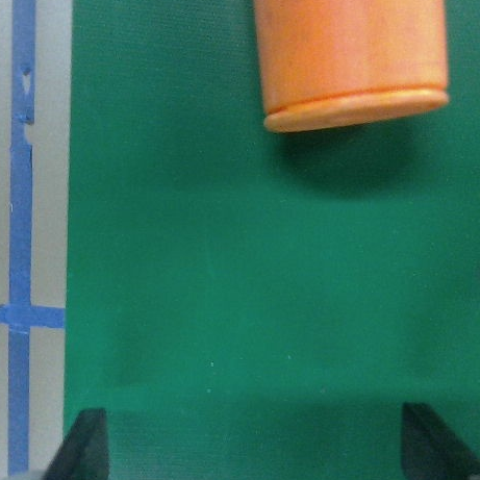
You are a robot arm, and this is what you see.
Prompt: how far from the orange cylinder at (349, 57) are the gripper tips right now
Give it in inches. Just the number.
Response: 4.4

